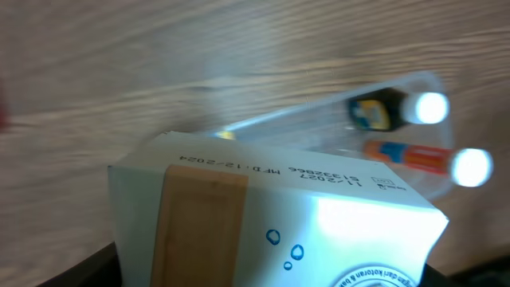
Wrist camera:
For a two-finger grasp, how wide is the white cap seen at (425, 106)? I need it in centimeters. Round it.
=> About 3 centimeters.
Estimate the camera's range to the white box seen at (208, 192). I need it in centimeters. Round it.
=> It's 6 centimeters away.
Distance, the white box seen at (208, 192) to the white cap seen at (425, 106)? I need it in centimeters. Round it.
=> I get 25 centimeters.
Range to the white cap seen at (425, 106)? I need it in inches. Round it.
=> Approximately 9 inches.
